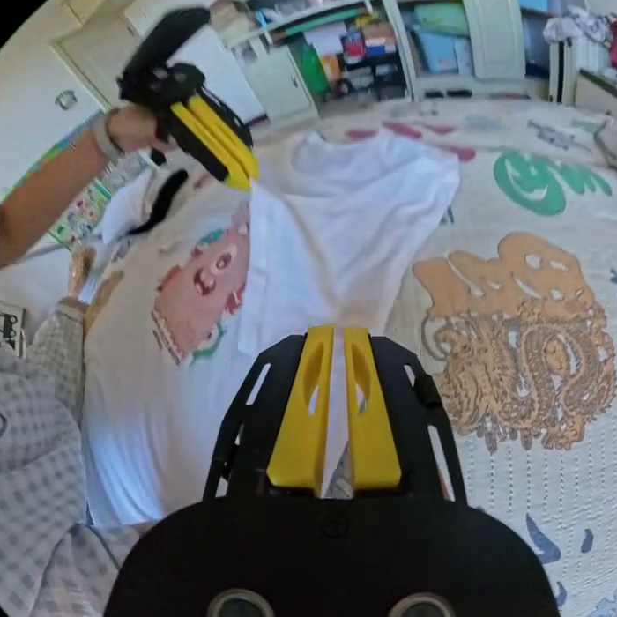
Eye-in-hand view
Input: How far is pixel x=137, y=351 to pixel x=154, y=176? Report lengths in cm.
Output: 44.5 centimeters
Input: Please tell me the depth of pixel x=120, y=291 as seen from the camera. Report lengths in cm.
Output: 42.2 centimeters
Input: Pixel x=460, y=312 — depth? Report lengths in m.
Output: 0.149 meters
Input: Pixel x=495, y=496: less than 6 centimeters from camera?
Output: no
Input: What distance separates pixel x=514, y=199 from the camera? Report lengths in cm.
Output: 17.2 centimeters
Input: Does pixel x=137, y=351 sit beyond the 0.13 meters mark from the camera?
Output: yes
